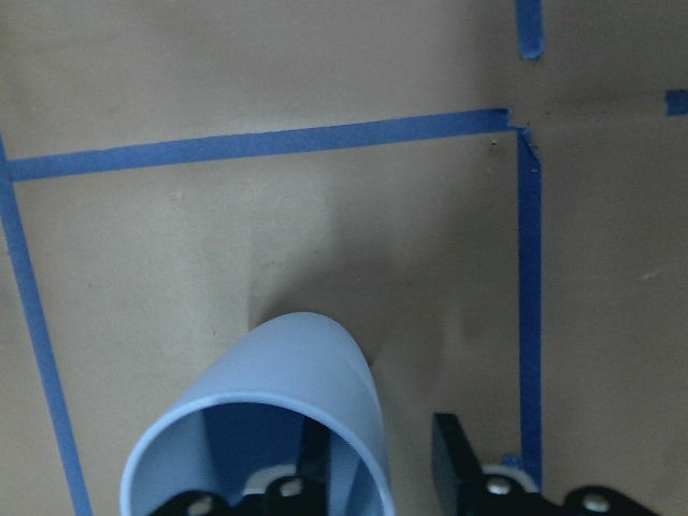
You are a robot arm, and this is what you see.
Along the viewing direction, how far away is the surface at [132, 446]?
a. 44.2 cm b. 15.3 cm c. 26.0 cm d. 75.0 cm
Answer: c.
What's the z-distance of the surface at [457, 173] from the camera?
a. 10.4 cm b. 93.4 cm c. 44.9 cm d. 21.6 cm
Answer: d.
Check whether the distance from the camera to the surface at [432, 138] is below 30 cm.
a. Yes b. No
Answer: a.
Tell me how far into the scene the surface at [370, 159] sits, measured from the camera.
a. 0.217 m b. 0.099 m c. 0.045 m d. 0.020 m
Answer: a.
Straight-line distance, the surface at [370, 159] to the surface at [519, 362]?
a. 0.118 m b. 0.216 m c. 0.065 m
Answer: a.
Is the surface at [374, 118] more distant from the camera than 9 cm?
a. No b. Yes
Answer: b.
